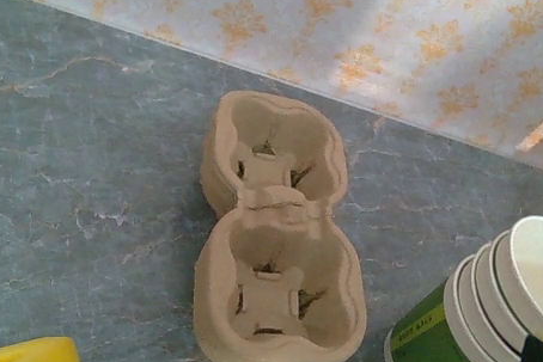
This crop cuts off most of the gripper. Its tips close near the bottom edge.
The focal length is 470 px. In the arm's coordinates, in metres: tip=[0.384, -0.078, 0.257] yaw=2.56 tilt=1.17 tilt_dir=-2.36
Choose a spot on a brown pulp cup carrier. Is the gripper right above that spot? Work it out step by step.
Brown pulp cup carrier: pixel (279, 304)
Spot straight below the gripper: below the image
Error right in the image ≈ 0.079 m
Error up in the image ≈ 0.108 m
Image right, in the arm's axes = (cos(yaw), sin(yaw)) = (cos(2.56), sin(2.56)) = (-0.836, 0.549)
Image up, in the arm's axes = (-sin(yaw), cos(yaw)) = (-0.549, -0.836)
Move = error right * image right + error up * image up = 0.079 * (-0.836, 0.549) + 0.108 * (-0.549, -0.836) = (-0.125, -0.047) m
Goal = tip + move = (0.384, -0.078) + (-0.125, -0.047) = (0.259, -0.125) m
Distance to move = sqrt((-0.125)^2 + (-0.047)^2) = 0.134 m
Lined up (within 0.02 m)? 0.134 >= 0.02, so no
